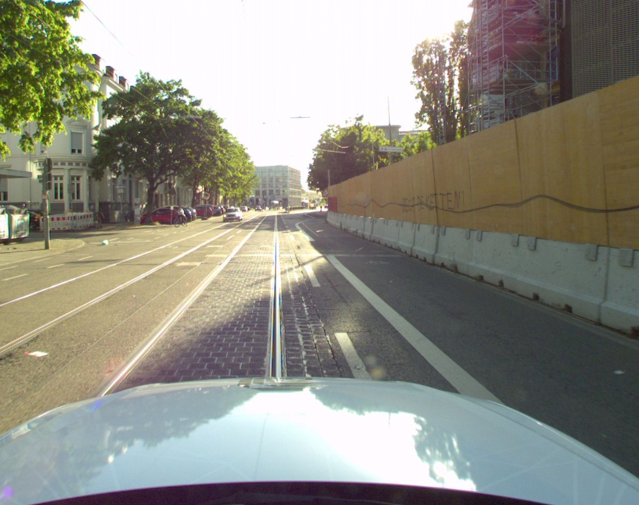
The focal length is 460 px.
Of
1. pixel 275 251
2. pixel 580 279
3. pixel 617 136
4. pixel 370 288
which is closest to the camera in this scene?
pixel 617 136

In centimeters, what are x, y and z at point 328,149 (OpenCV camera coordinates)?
(99, -1403, 6240)

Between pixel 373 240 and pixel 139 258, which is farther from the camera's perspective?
pixel 373 240

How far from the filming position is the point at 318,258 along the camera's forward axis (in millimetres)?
12984

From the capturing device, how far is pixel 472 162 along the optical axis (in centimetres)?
1010

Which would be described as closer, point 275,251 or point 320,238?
point 275,251

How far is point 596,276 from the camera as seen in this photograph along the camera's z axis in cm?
661

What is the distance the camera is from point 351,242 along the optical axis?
1885 cm

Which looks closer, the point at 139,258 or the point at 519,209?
the point at 519,209

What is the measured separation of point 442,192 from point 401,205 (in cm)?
405

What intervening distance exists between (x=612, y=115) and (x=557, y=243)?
2.10 meters

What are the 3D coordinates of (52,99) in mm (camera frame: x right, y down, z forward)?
(-10051, -5643, 15704)

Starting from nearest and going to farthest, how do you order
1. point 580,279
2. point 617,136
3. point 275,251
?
point 617,136 → point 580,279 → point 275,251

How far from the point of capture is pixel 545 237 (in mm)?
7733

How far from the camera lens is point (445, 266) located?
11686 millimetres

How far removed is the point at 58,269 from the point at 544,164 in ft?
35.4

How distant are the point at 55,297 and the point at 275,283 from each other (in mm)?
3927

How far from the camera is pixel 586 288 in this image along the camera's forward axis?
6.80 m

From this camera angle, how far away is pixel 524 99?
29.7 m

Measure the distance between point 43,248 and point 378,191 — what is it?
1358 cm

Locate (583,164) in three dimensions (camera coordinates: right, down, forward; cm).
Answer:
(356, -123, 663)

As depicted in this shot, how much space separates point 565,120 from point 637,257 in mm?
2165

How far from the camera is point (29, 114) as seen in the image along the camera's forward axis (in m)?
12.9
